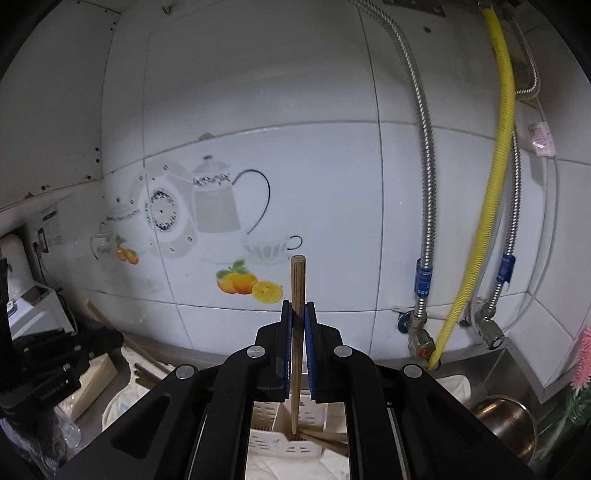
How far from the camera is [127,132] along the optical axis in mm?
257

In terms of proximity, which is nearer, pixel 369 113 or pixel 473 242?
pixel 369 113

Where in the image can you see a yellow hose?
(495,184)

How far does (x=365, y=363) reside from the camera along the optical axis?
0.071 meters

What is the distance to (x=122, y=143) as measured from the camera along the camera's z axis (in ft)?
0.866

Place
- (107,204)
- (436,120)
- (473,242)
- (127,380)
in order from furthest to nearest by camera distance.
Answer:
(127,380) → (107,204) → (473,242) → (436,120)

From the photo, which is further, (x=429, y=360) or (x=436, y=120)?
(x=429, y=360)

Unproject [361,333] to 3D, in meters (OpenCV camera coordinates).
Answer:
(0.103, 0.127, 0.324)

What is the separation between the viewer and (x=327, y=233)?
10.89 inches

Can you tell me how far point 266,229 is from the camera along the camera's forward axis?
0.936ft

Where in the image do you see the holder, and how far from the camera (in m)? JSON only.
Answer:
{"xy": [291, 441], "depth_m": 0.222}

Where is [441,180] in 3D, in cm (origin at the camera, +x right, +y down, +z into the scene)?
(18.1, -8.7, 22.9)

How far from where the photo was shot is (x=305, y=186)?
26.0cm

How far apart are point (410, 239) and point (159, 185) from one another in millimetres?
356

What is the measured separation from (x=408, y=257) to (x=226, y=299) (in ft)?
0.886

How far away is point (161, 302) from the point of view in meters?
0.365

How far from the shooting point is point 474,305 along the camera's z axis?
0.260 metres

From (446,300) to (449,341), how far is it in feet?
0.328

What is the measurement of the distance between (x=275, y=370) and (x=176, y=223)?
295 mm
